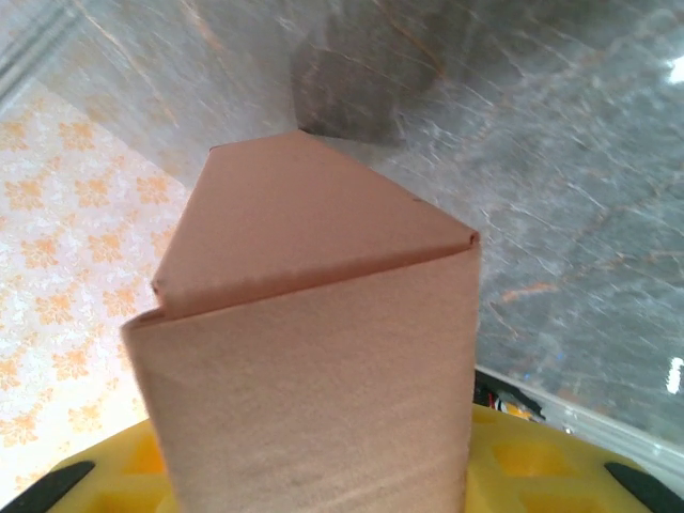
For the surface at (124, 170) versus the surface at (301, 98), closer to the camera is the surface at (301, 98).
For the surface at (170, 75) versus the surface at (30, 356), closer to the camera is the surface at (170, 75).
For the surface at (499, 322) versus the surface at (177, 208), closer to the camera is the surface at (499, 322).
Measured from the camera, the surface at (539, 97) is 0.090 m away.
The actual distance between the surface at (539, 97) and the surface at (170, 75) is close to 0.202 m.
